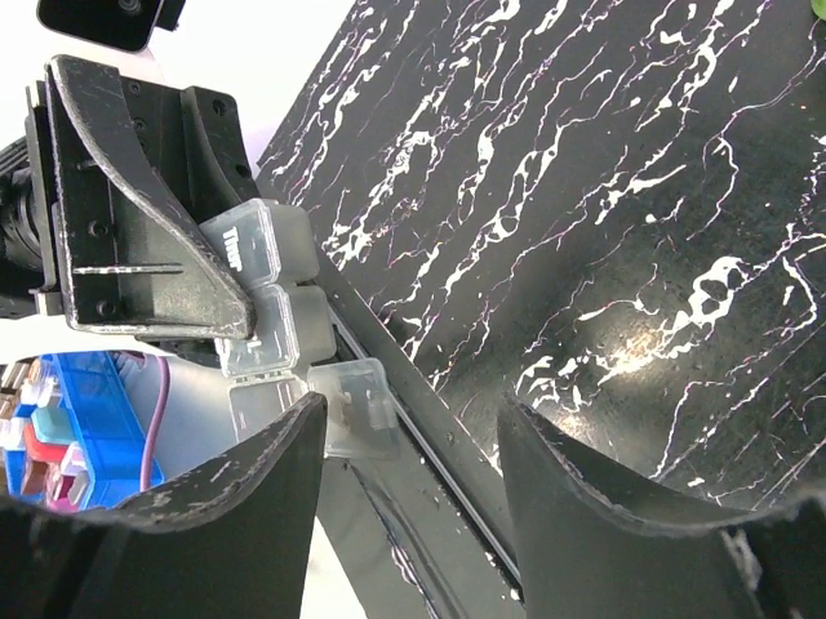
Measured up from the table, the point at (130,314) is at 25cm.
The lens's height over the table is 33cm.
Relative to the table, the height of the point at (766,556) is 27cm.
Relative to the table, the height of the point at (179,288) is 25cm.
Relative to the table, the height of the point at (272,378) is 22cm.
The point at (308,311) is 22cm above the table.
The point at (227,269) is 24cm above the table.
